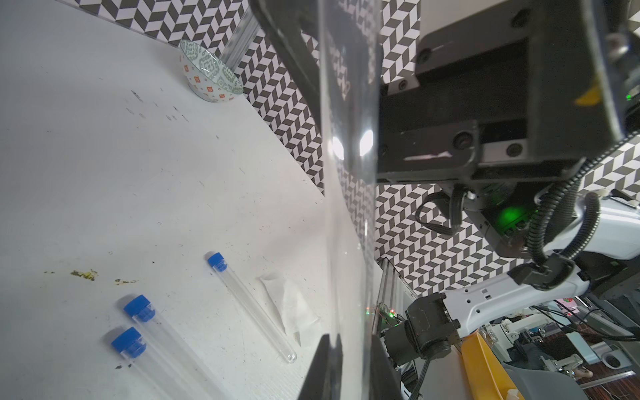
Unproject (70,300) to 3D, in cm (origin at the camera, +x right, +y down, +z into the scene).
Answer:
(-21.0, 6.5, 17.6)

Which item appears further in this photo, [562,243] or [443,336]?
[443,336]

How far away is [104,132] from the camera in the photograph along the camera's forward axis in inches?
10.59

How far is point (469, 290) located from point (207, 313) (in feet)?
1.243

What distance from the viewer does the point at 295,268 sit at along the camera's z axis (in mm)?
390

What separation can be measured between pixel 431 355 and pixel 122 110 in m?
0.571

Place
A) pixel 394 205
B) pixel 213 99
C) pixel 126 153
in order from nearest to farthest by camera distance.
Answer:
pixel 126 153, pixel 213 99, pixel 394 205

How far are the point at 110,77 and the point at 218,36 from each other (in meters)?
0.346

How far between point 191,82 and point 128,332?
41.8 cm

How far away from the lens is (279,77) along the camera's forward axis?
643mm

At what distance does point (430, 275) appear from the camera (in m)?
0.717

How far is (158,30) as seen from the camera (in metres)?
0.457

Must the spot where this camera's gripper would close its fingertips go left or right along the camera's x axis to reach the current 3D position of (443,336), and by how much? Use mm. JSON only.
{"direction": "right", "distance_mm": 170}

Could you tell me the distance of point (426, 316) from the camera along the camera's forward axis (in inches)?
15.04

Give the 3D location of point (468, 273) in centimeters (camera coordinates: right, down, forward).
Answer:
(40.6, 17.5, 68.6)

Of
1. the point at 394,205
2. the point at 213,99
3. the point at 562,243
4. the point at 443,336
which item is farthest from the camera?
the point at 394,205

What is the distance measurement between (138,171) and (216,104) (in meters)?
0.273

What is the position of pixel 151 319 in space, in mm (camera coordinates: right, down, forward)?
(-170, 93, 205)

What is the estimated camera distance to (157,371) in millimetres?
190

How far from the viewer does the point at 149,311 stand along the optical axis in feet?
0.664

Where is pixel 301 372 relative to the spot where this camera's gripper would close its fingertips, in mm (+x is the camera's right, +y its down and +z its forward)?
(-45, 144, 192)

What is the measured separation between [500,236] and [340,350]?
0.609ft

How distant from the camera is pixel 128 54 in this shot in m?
0.373

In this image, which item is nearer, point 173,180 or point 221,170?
point 173,180

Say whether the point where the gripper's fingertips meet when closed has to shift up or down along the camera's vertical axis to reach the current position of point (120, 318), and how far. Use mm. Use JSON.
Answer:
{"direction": "down", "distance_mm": 35}

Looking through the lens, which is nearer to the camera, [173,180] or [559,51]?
[559,51]

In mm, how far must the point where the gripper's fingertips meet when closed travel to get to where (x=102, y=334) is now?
208
